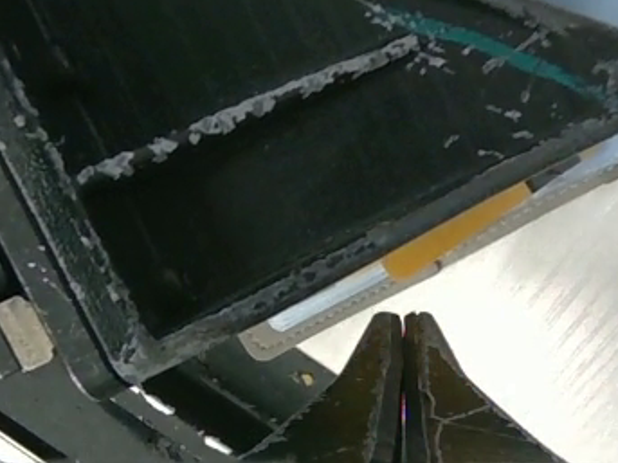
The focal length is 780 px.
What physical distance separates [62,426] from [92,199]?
0.569ft

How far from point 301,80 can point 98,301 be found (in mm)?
39

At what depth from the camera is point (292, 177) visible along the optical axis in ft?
0.355

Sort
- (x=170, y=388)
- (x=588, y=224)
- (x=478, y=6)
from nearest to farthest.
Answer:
(x=478, y=6) → (x=588, y=224) → (x=170, y=388)

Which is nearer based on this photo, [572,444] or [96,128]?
[96,128]

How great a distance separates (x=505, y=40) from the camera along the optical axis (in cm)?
10.7

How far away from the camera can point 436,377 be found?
105 mm

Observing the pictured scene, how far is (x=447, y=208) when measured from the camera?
0.351ft

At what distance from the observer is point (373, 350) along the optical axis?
11.9 centimetres

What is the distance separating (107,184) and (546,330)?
12.1cm

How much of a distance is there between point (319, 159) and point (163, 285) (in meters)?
0.027

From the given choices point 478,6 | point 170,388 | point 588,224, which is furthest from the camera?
point 170,388

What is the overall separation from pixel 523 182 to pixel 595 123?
0.045ft

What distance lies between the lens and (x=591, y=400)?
185 millimetres

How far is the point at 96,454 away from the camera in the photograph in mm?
251

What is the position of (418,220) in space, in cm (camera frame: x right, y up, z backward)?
(1.5, 0.1, -10.7)

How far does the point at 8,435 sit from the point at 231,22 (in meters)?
0.202

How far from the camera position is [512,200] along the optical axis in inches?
4.61

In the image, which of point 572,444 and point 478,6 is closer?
point 478,6

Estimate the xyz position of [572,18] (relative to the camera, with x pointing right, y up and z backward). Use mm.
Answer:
(38, 30, -107)

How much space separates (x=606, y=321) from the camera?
17.8 cm

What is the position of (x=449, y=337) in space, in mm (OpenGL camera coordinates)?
(36, -27, -194)
